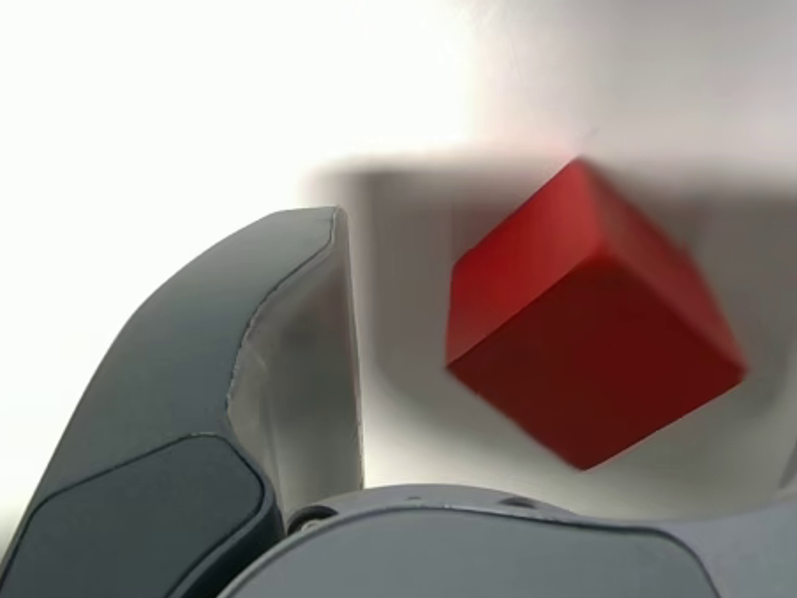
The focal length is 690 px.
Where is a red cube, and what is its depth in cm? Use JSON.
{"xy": [589, 316], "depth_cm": 12.5}
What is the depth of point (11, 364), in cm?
21.8
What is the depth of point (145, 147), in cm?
16.8
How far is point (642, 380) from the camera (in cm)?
13.0
